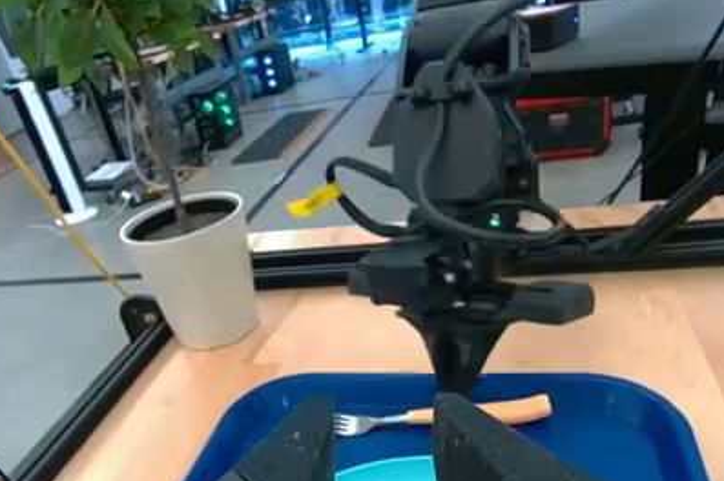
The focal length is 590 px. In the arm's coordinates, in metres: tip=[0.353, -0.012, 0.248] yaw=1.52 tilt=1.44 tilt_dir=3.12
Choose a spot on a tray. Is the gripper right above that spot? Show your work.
Tray: pixel (619, 432)
Going straight down, the gripper lands: below the image
Gap right in the image ≈ 0.159 m
Gap up in the image ≈ 0.255 m
Image right, in the arm's axes = (cos(yaw), sin(yaw)) = (cos(1.52), sin(1.52)) = (0.051, 0.999)
Image up, in the arm's axes = (-sin(yaw), cos(yaw)) = (-0.999, 0.051)
Move = gap right · image right + gap up · image up = 0.159 · (0.051, 0.999) + 0.255 · (-0.999, 0.051) = (-0.247, 0.172) m
Goal = tip + move = (0.353, -0.012) + (-0.247, 0.172) = (0.106, 0.160) m
Length of the move = √((-0.247)² + 0.172²) = 0.301 m
Lined up (within 0.02 m)? 0.301 ≥ 0.02, so no
